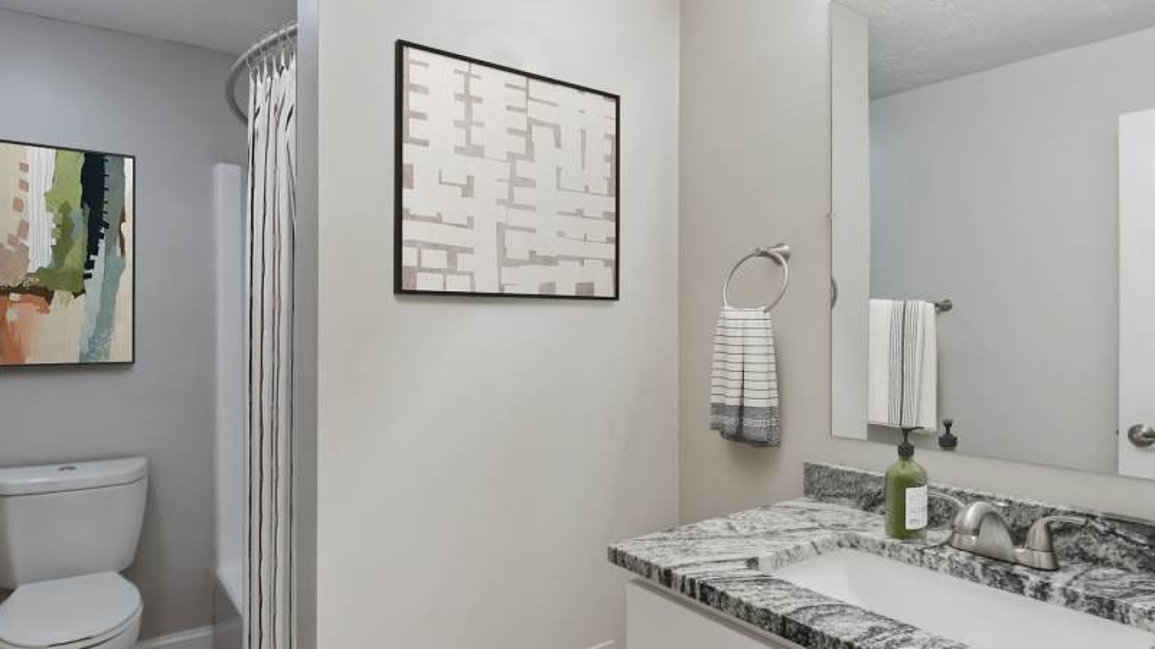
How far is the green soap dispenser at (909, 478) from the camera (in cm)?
126.9
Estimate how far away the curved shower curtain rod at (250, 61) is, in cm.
176.8
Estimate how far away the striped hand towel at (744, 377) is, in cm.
163.1
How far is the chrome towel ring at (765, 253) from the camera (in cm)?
165.1
